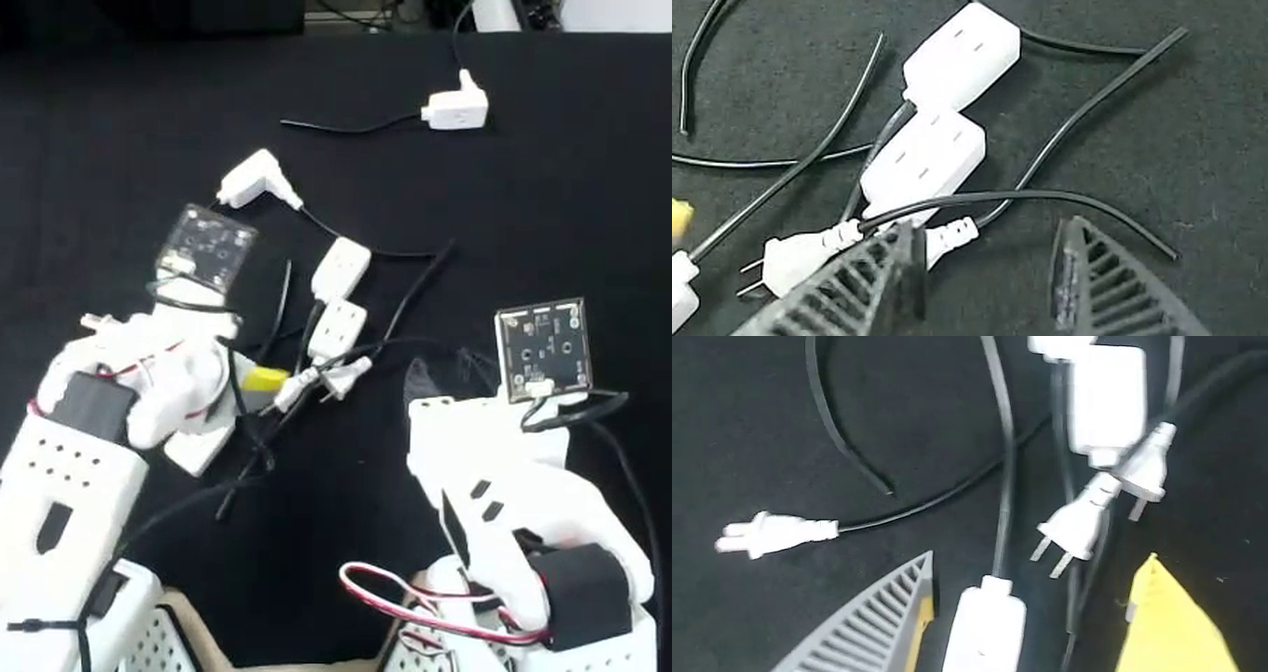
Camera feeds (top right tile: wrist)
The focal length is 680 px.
Measure the width of the paired sockets at x=958, y=55 from the image.
Options: 6.1 cm | 3.3 cm
3.3 cm
Work out how long the paired sockets at x=958, y=55 is.
Options: 2.8 cm | 1.4 cm | 5.4 cm
5.4 cm
